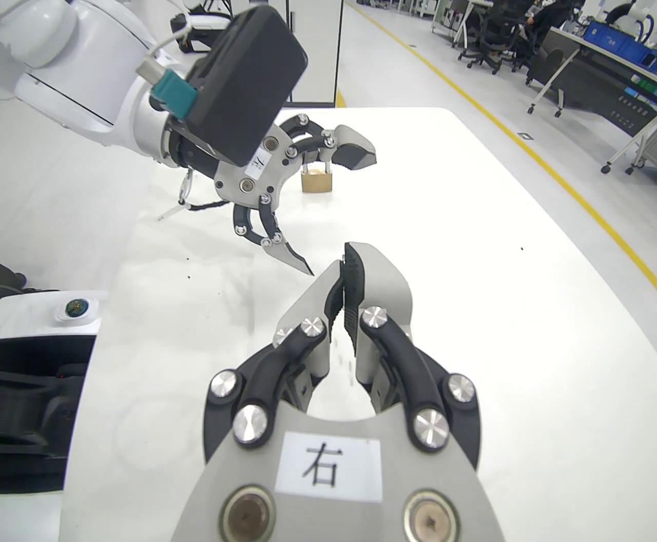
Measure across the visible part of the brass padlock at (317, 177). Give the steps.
Physical size ≈ 4.3 cm
Edges: (301, 177), (331, 177)
Size in the image = 331 - 301 = 30 px
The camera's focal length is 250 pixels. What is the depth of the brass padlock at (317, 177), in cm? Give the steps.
Distance from the camera = focal length × physical size / size in the image = 250 × 4.3 / 30 = 35.8 cm
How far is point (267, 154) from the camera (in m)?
0.196
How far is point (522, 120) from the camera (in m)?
2.374
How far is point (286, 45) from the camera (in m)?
0.109
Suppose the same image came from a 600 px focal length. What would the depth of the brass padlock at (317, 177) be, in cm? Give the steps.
Distance from the camera = focal length × physical size / size in the image = 600 × 4.3 / 30 = 86.0 cm
